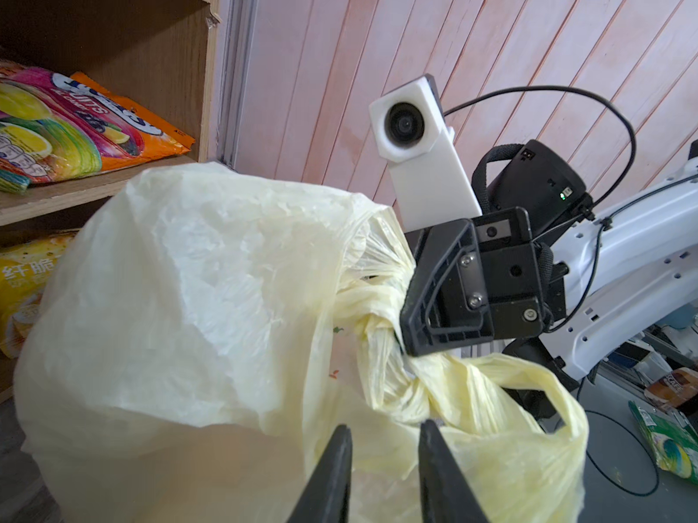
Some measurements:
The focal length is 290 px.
### In your own frame, how far and which ways do you need to move to touch the plastic carrier bag located at <185, 398>?
6.6 centimeters to the left, 0.7 centimeters up and 1.0 centimeters forward from the fingertips.

### find the forward offset of the multicoloured candy packet located at <57, 129> from the fingertips along the tool axis
18.5 centimeters from the fingertips.

### How far do I need to slide sideways to line up with the multicoloured candy packet located at <57, 129>?
Roughly 24.4 centimeters to the left.

### To get the multicoloured candy packet located at <57, 129> straight ahead of the gripper, up or down in its camera view?
Head up to aim at the multicoloured candy packet located at <57, 129>.

